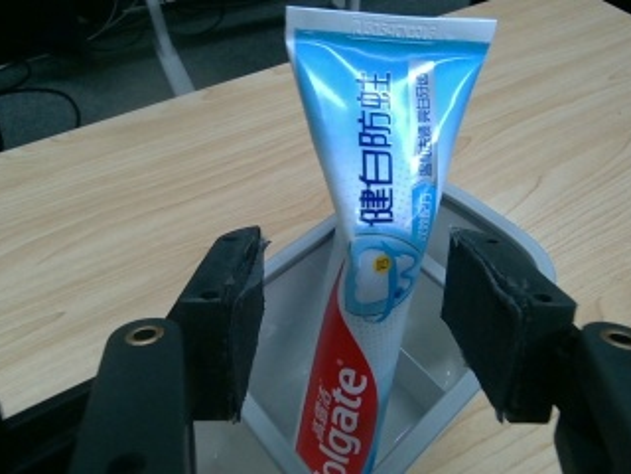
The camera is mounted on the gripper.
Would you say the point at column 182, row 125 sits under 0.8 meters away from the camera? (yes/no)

yes

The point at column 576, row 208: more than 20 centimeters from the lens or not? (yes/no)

yes

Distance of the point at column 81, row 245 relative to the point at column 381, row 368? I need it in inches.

roughly 9.6 inches

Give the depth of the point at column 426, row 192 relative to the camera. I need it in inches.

roughly 4.7 inches

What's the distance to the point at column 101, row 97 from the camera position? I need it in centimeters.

roughly 142.2 centimeters

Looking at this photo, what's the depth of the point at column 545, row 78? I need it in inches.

roughly 15.9 inches

